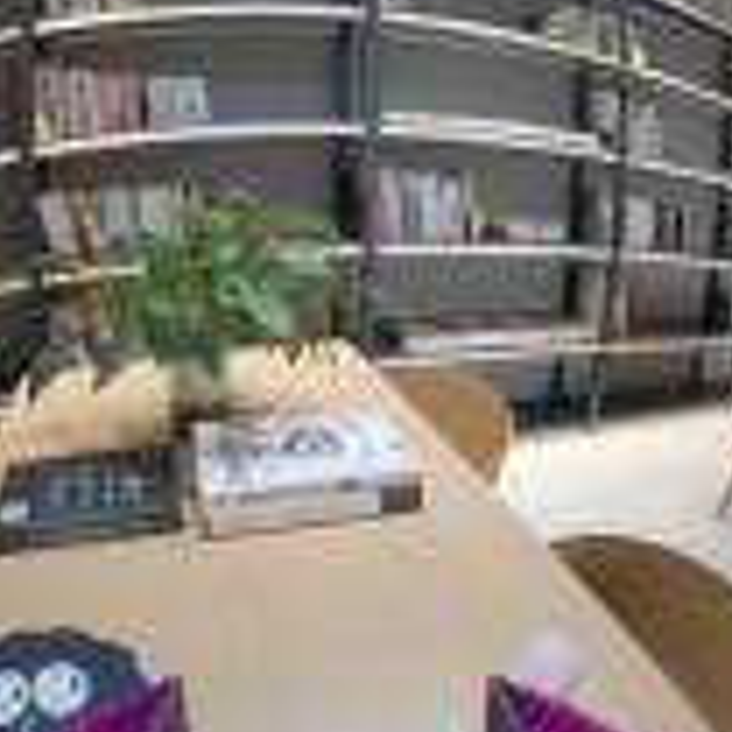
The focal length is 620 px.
Let me know the depth of the point at (475, 341). A rough figure will do. 2.4m
Who is nearer to the camera, the plant seen at (214, 285) or the chairs seen at (700, 651)? the chairs
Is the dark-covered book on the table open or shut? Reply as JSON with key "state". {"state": "shut"}
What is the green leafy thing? It is a potted plant.
Under 3.6m from the camera, the point at (144, 151)? yes
Which one is farther, camera-wise: the point at (397, 144) or the light tan wooden table seen at (278, 721)? the point at (397, 144)
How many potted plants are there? Just one.
